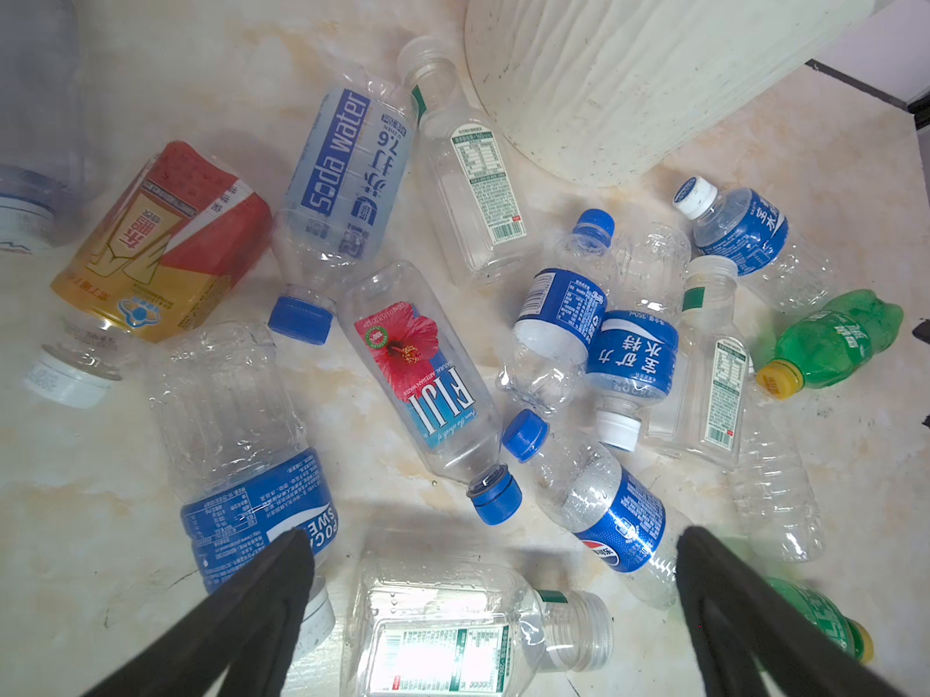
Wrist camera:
The gripper should point straight at the white-labelled bottle at (444, 633). How far must it move in each in-plane direction? (in centimeters) Round it. Reply in plain English.
It needs 2 cm left and 13 cm down.
How far forward until the jaws are level with the white-labelled bottle at (444, 633)? (in centimeters) Round it. Reply in plain English.
The white-labelled bottle at (444, 633) is 5 cm ahead.
